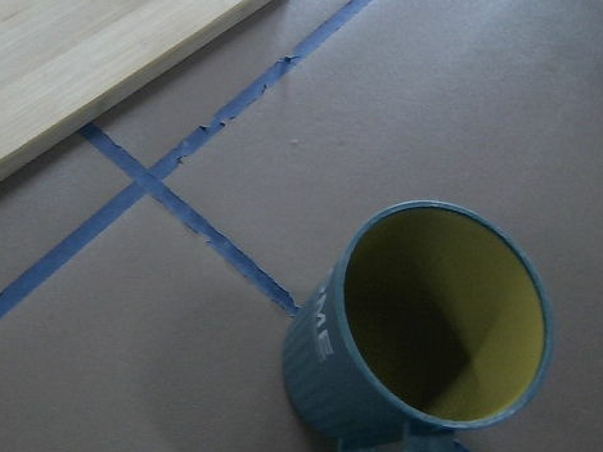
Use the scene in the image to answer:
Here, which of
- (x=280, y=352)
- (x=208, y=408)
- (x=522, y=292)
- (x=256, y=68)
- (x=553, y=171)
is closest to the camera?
(x=522, y=292)

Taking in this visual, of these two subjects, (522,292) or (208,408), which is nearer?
(522,292)

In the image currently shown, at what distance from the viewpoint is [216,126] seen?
34.0 centimetres

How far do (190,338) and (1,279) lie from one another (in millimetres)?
92

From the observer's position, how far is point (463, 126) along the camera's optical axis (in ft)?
1.28

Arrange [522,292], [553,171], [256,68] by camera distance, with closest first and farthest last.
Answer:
[522,292], [256,68], [553,171]

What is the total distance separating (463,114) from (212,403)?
0.804 feet

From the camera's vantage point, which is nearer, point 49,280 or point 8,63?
point 49,280

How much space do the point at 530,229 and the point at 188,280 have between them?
0.21 metres

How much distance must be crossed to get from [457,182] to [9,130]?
25.3 cm

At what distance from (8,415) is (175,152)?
0.15 m

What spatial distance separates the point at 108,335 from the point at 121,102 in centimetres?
13.4

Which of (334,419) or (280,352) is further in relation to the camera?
(280,352)

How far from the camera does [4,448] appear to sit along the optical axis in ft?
0.80

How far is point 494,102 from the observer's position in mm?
409

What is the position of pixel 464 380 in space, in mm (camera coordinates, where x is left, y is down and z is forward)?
(-70, 66, 264)

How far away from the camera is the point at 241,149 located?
338 mm

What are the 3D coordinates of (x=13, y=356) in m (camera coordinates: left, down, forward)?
(0.126, 0.057, 0.258)

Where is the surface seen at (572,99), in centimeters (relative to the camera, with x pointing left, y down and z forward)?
(-19.2, -9.0, 43.2)

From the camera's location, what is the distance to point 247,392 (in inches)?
11.02

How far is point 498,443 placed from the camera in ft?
0.99

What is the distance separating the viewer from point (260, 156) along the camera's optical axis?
33.9cm

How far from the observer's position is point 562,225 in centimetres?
37.6
